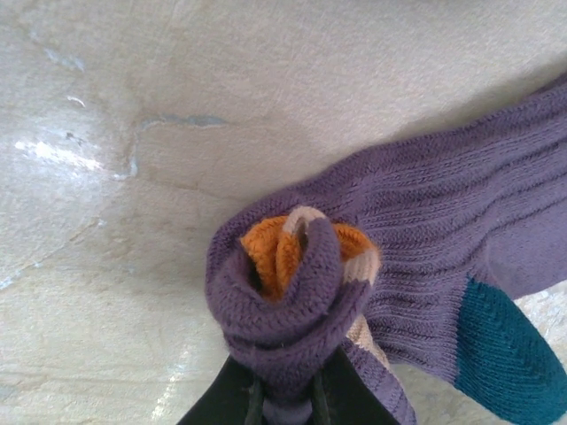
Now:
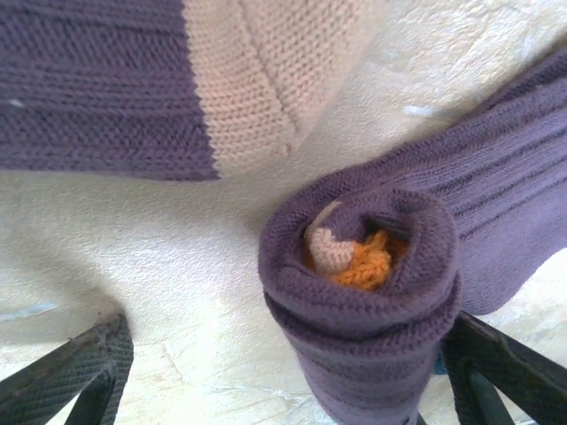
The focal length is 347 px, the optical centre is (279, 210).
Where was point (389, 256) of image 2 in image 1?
moved
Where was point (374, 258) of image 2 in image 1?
moved
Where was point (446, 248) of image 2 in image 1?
moved
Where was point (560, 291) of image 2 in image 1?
out of view
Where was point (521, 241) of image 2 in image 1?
out of view
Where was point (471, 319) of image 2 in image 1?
on the gripper
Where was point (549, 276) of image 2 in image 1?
out of view
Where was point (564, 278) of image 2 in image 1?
out of view
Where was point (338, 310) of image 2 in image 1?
moved
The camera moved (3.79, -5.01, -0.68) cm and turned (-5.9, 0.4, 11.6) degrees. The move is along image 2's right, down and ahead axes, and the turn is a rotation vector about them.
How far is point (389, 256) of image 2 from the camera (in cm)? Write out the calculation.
Match in image 1: it moved, so can't triangulate
Depth by eye ≈ 7.7 cm
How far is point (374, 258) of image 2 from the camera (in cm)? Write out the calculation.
Match in image 1: it moved, so can't triangulate
Depth by eye ≈ 7.5 cm
